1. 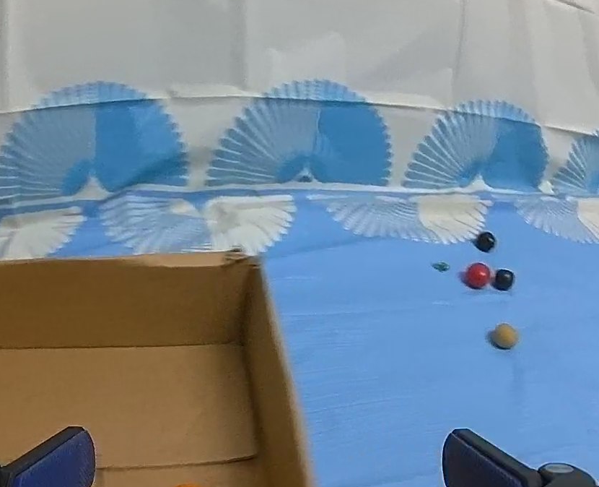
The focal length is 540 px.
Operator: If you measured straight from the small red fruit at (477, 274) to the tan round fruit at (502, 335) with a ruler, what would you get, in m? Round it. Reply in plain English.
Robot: I get 0.10 metres.
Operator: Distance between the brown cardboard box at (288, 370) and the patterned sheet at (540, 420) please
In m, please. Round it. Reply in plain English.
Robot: It's about 0.30 metres.
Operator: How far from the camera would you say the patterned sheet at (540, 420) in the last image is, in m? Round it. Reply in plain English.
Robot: 0.48 metres or so.
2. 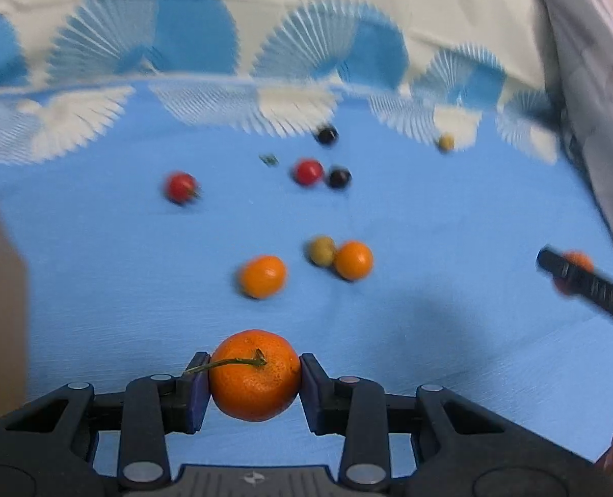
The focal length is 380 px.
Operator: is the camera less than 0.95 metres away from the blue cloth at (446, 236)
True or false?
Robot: true
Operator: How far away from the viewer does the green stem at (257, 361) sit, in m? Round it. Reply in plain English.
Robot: Close to 0.13 metres.
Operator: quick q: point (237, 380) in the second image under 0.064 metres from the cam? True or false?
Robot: false
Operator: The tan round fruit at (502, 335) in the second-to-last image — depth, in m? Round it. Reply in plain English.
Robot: It's 0.56 metres away.
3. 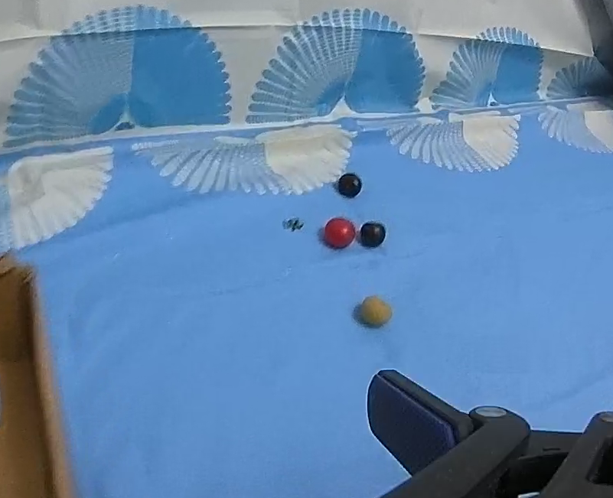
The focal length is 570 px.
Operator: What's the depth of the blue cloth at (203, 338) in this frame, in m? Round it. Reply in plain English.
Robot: About 0.47 metres from the camera.
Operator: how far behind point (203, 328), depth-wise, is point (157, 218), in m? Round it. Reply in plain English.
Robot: by 0.08 metres
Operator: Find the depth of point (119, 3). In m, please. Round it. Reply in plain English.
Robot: The camera is 0.55 metres from point (119, 3).
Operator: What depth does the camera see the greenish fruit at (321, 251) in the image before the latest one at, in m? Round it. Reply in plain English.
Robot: Depth: 0.36 metres.
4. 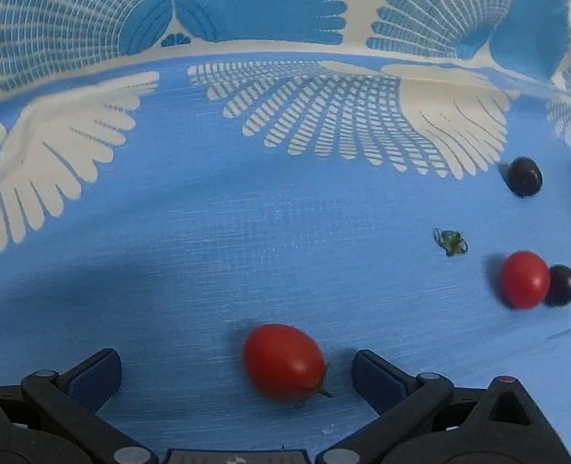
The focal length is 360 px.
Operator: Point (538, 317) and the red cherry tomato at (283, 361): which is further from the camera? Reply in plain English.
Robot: Point (538, 317).
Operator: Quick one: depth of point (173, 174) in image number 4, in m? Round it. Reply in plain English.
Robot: I'd estimate 0.19 metres.
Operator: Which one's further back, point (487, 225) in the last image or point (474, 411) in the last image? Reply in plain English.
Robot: That would be point (487, 225) in the last image.
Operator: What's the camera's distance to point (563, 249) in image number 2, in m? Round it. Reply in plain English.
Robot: The camera is 0.51 metres from point (563, 249) in image number 2.
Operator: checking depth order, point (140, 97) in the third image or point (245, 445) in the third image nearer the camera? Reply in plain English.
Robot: Point (245, 445) in the third image, it seems.
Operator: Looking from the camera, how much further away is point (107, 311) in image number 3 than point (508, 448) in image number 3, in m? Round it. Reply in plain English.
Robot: 0.38 metres, approximately.
